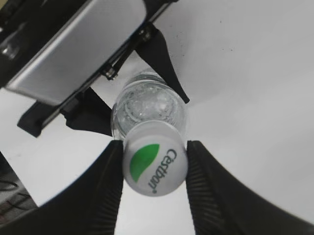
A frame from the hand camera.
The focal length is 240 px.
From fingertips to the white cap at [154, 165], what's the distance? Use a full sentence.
From the end effector fingertips to the white cap at [154, 165] it is 1.3 centimetres.
